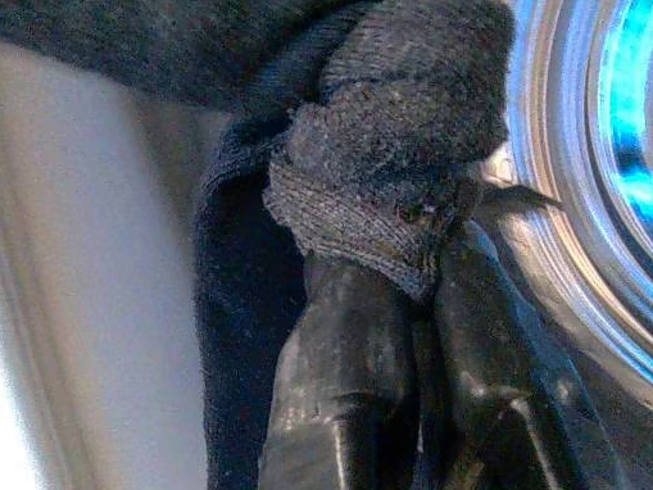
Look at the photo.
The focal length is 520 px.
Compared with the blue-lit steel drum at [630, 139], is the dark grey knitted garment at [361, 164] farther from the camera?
No.
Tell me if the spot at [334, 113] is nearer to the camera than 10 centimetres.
Yes.
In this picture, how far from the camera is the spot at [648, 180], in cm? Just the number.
49.1
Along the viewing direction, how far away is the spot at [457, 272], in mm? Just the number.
67
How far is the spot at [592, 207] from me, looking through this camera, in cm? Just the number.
49.6
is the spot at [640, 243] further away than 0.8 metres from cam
No.
